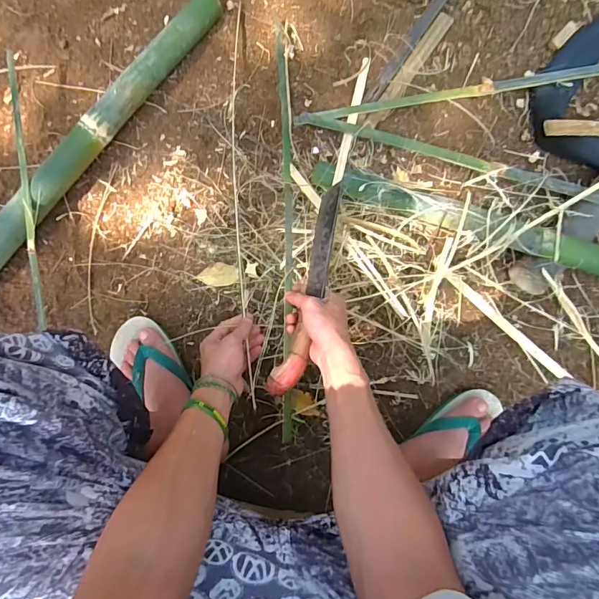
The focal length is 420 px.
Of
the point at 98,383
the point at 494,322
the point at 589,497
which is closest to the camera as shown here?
the point at 589,497

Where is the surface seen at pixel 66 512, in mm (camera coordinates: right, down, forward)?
(-189, 172, 333)

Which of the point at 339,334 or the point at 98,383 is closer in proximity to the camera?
the point at 98,383

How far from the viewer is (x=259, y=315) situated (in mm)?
711

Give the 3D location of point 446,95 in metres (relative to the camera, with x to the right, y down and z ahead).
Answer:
(0.269, -0.381, 0.794)

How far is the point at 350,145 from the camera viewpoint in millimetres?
761

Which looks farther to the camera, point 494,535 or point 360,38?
point 360,38

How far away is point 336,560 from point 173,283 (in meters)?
0.477

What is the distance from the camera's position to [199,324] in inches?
27.75

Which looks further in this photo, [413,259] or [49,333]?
[413,259]

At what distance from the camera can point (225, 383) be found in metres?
0.529

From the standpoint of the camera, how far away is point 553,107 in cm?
77.8

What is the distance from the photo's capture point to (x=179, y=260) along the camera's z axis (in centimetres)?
72.3

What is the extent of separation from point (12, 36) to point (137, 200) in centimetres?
42.7

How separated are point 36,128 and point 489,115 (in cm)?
83.8

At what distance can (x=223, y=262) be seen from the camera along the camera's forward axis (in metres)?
0.730

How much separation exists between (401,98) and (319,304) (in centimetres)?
46.4

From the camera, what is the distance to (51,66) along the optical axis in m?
0.747

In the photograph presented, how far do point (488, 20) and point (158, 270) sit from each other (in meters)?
0.767

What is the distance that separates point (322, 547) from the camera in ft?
1.471

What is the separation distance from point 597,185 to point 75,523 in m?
0.866

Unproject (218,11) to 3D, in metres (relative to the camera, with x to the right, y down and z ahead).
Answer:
(-0.154, -0.537, 0.752)

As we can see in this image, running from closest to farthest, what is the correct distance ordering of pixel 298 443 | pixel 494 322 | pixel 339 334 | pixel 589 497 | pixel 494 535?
pixel 589 497 < pixel 494 535 < pixel 339 334 < pixel 298 443 < pixel 494 322
